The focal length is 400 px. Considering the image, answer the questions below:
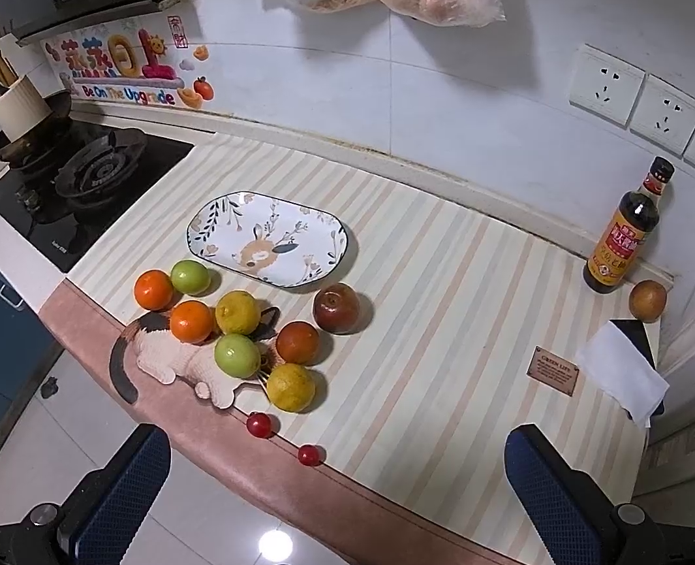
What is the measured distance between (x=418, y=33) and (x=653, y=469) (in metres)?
0.795

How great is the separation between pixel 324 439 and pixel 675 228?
0.602 m

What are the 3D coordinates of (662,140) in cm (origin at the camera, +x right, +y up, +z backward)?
(41.9, 19.9, -39.4)

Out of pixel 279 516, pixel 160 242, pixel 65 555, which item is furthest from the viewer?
pixel 160 242

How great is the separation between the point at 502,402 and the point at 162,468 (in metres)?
0.465

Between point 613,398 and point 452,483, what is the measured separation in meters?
0.268

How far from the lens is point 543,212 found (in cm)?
60.9

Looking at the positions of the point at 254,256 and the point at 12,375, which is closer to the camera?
the point at 254,256

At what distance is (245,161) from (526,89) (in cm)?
55.5

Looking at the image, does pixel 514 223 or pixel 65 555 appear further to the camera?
pixel 514 223

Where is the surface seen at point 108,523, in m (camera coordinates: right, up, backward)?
(-0.057, -0.056, -0.071)

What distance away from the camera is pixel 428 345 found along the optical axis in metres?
0.532

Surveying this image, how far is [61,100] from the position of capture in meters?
0.876

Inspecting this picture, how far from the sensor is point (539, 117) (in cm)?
49.3

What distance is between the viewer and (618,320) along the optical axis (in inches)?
20.80

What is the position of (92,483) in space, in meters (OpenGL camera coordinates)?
(-0.062, -0.048, -0.075)

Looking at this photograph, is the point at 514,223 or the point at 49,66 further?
the point at 49,66

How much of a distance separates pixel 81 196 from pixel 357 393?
708 mm

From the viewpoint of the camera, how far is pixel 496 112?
52.4 cm

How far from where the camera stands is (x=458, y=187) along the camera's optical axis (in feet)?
2.164

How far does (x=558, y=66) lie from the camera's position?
0.417m

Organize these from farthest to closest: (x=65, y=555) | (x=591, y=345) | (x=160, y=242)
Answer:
(x=160, y=242), (x=591, y=345), (x=65, y=555)

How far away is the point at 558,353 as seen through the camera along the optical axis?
51.2 centimetres
